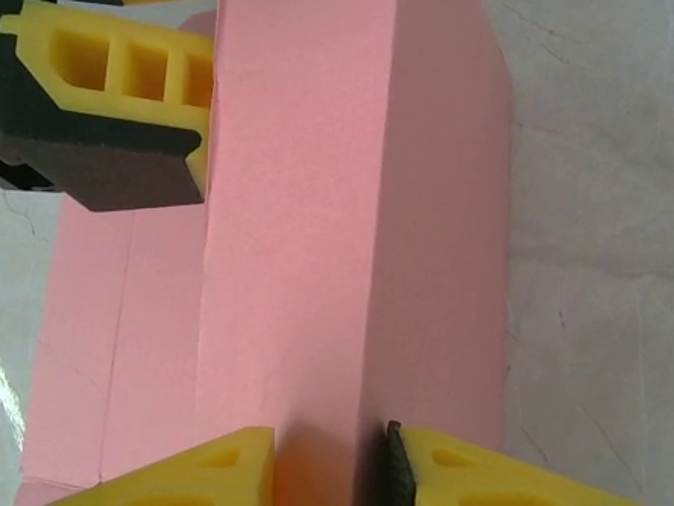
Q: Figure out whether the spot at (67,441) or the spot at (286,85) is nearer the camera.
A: spot at (286,85)
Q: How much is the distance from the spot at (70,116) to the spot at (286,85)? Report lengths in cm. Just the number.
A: 3.9
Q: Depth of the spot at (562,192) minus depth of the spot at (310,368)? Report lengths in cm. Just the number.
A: 8.5
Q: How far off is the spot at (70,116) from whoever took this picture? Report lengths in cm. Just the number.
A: 10.3
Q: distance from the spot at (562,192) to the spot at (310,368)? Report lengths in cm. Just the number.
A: 11.6
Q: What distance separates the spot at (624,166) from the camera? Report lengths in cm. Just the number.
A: 17.0
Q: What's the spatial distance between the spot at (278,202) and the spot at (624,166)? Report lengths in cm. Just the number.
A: 11.8
